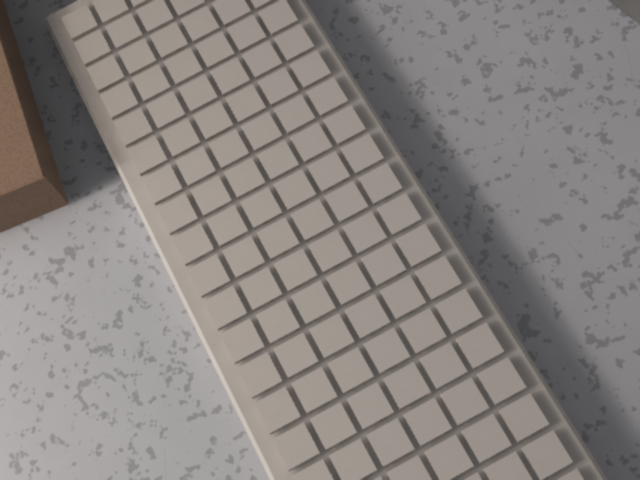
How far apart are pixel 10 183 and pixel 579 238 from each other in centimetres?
28.1

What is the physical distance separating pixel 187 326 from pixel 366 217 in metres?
0.103

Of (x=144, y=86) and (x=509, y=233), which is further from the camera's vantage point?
(x=144, y=86)

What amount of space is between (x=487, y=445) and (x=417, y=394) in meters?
0.038

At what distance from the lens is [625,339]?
50.3cm

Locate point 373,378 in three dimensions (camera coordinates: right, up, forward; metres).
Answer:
(0.025, -0.064, 0.499)

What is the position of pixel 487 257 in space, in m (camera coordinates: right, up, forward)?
(0.081, -0.009, 0.528)

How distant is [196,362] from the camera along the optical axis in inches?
20.83

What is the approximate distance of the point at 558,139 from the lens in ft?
1.791

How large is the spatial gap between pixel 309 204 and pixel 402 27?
120mm

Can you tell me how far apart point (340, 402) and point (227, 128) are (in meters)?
0.156

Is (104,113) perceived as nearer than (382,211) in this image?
No

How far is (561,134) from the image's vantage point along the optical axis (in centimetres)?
54.7

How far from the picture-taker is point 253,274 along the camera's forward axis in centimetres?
52.4

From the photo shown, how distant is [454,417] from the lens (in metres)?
0.484

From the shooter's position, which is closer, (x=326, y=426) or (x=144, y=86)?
(x=326, y=426)

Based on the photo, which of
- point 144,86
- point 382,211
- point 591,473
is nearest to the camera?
point 591,473

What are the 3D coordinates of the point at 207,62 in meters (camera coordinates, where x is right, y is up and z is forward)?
(-0.059, 0.094, 0.573)

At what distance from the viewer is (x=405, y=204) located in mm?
526

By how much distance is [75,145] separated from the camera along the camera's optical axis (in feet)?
1.920

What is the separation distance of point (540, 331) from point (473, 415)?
0.186ft

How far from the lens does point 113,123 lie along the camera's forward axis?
0.570 meters

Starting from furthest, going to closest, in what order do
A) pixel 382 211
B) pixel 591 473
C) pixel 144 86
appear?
1. pixel 144 86
2. pixel 382 211
3. pixel 591 473
